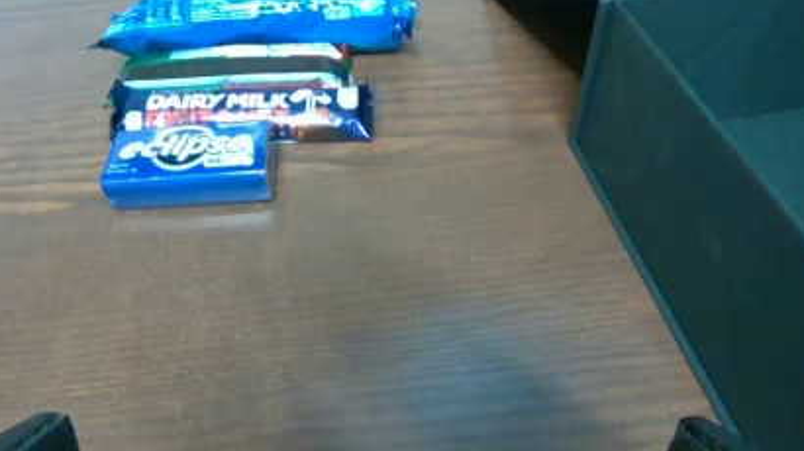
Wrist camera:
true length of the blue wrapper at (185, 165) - 8.0 centimetres
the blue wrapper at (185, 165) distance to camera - 29.6 centimetres
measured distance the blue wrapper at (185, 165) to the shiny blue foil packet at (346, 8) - 13.1 centimetres
